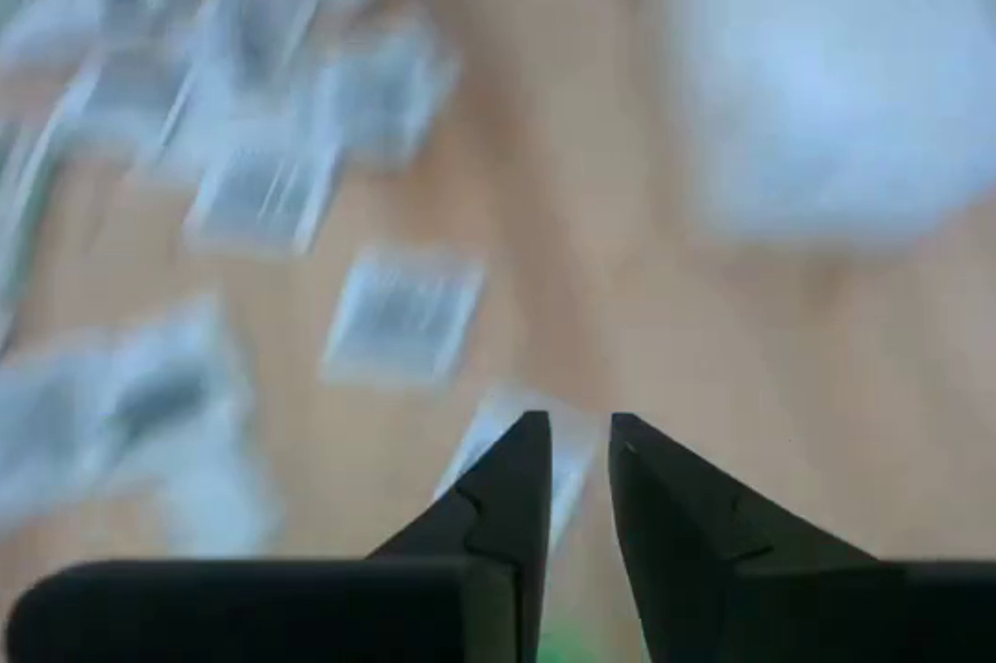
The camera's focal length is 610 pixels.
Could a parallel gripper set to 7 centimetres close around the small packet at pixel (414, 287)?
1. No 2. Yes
2.
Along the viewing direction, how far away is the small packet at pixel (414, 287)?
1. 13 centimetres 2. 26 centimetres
2.
